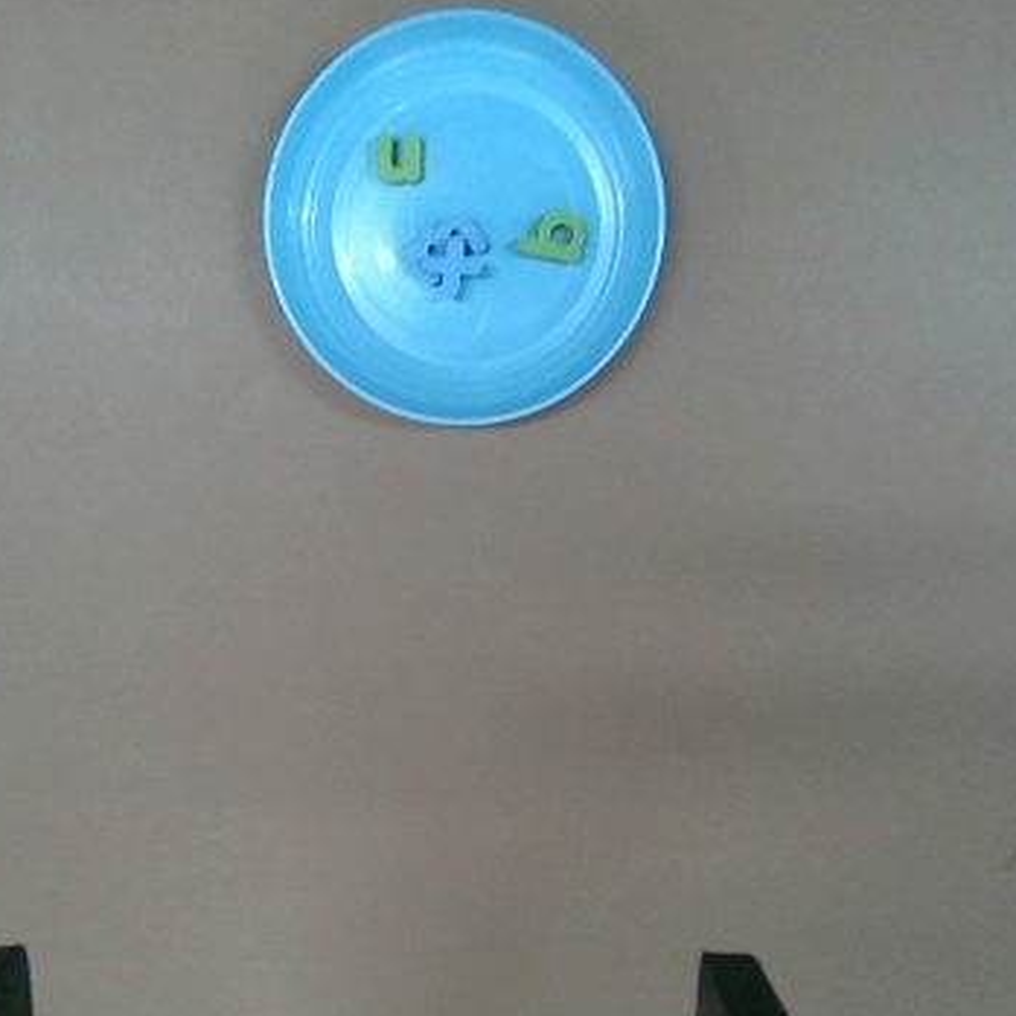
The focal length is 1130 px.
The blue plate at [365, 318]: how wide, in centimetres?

20.0 centimetres

